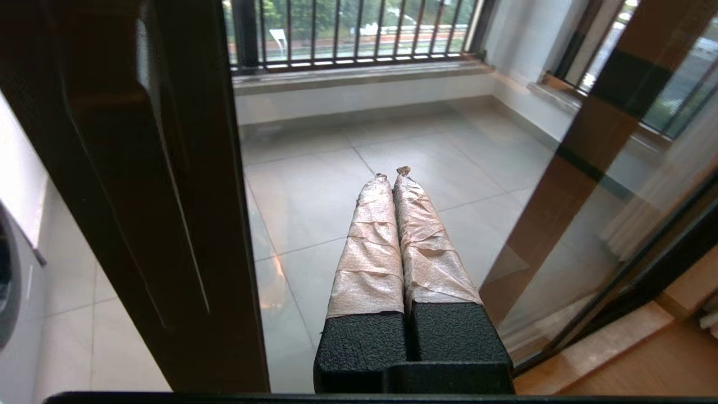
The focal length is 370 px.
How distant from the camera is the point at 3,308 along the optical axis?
84.1 cm

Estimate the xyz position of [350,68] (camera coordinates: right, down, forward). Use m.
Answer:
(-0.055, -0.796, 2.060)

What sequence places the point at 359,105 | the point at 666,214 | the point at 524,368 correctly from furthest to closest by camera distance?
the point at 359,105, the point at 524,368, the point at 666,214

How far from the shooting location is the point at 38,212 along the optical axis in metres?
1.283

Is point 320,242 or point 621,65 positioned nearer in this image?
point 621,65

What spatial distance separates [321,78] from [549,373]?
1.686 metres

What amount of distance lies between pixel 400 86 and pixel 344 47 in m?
0.388

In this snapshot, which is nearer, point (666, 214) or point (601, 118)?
point (601, 118)

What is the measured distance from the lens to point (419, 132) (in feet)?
7.265

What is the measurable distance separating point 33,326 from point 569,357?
1.639 meters

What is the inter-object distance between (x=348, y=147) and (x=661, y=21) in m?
1.681

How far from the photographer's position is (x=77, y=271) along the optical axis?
4.167 ft

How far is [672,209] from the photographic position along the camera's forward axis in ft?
2.376

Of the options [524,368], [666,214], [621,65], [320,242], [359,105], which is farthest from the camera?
[359,105]

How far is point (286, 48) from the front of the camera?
6.213 feet

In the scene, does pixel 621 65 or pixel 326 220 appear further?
pixel 326 220

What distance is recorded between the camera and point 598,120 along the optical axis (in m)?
0.457

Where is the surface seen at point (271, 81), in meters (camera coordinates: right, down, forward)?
(-0.460, -0.665, 1.887)

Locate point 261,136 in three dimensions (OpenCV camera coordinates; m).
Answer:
(-0.529, -0.391, 1.955)

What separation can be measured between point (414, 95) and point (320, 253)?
4.062 feet

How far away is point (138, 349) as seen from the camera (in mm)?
1102

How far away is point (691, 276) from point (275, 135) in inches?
75.49

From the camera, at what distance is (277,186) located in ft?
5.688
